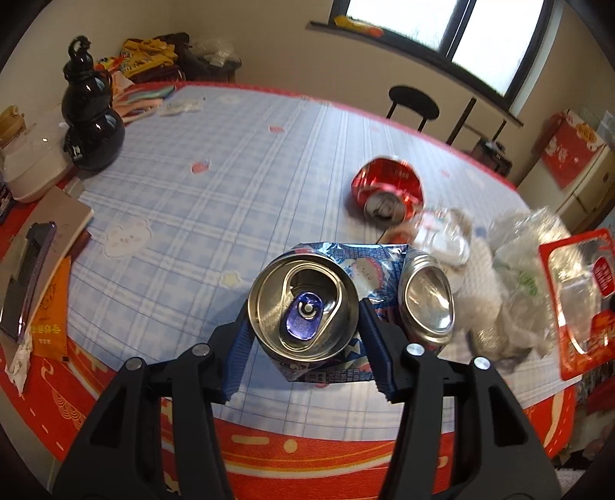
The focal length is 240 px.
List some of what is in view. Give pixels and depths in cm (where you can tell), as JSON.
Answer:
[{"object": "crushed red can", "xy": [388, 189], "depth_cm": 25.4}, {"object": "crushed blue drink can", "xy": [357, 265], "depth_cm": 14.5}, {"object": "phone", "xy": [27, 277]}, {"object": "checked tablecloth", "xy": [230, 173], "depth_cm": 29.5}, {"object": "black gourd-shaped bottle", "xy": [90, 123]}]

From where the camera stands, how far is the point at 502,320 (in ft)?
0.684

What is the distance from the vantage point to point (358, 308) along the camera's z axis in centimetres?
10.6

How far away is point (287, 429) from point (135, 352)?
0.146m

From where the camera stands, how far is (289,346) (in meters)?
0.098

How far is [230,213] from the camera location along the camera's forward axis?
0.258m

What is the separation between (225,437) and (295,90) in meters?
1.386

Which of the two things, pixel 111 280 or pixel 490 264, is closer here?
pixel 111 280

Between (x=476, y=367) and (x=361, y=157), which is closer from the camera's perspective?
(x=476, y=367)

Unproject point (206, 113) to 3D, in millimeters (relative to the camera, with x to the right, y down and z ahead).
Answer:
(-201, -265, 385)

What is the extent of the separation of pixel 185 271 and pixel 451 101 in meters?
1.589

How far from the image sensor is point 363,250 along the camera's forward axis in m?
0.150

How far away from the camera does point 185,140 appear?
32.4cm

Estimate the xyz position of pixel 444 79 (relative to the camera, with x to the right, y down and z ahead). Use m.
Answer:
(0.789, -0.968, 0.935)

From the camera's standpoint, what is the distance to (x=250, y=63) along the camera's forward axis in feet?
3.080

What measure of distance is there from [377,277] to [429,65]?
1.416 metres

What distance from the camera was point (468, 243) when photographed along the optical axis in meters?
0.245

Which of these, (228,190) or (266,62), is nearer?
(228,190)
